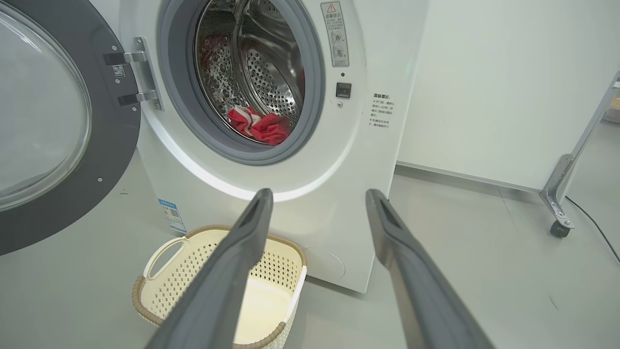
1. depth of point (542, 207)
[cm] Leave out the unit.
84.4
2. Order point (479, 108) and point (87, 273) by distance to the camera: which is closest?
point (87, 273)
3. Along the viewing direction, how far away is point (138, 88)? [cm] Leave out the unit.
42.9
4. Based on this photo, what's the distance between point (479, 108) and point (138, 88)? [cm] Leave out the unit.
92.2
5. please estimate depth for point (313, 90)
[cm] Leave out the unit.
34.2
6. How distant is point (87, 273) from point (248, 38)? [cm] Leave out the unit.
74.1
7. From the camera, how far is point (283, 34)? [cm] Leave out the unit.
63.5
